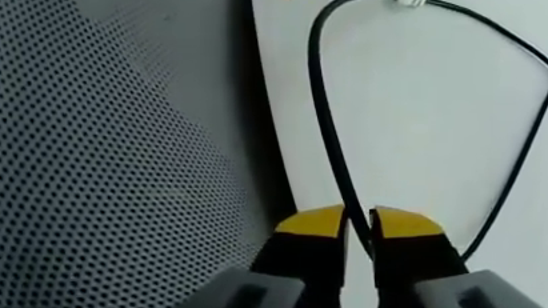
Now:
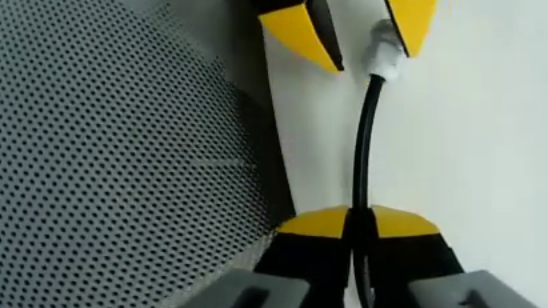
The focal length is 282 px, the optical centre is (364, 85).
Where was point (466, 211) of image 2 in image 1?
hidden
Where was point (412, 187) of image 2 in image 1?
hidden
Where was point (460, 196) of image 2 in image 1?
hidden
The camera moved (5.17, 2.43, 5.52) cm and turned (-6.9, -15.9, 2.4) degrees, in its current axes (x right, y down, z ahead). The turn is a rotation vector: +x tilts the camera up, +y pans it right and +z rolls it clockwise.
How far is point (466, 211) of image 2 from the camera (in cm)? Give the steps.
In image 1: hidden, so can't triangulate
Estimated depth ≈ 12.6 cm
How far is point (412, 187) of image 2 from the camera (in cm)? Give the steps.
In image 1: hidden, so can't triangulate
Estimated depth ≈ 13.2 cm
